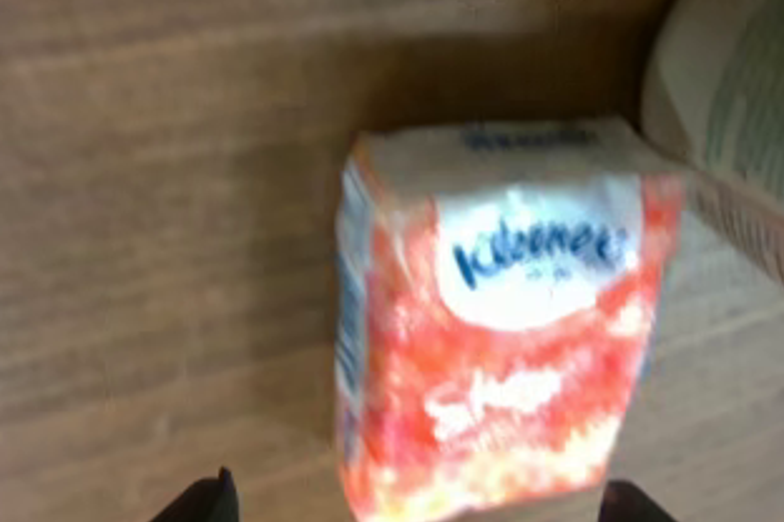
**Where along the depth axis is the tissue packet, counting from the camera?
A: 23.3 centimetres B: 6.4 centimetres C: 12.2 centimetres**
C

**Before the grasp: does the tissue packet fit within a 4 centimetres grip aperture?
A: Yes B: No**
B

